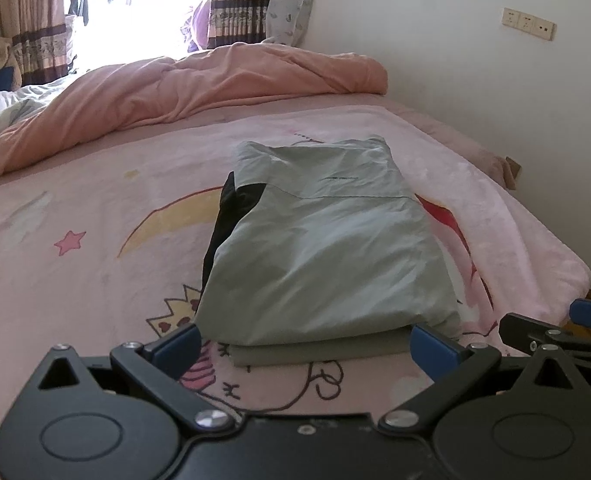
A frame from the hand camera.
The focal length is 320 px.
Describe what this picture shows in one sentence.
A folded pale grey-green garment with a black section lies on a bed with pink cartoon-print bedding, with dark gripper parts with blue pads in the foreground.

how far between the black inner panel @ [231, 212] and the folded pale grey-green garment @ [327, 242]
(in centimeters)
12 cm

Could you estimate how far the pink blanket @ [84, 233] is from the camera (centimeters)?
38 cm

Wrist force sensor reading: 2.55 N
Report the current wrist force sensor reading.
The wrist force sensor reads 2.55 N.

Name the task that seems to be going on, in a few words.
Folding a garment on a bed.

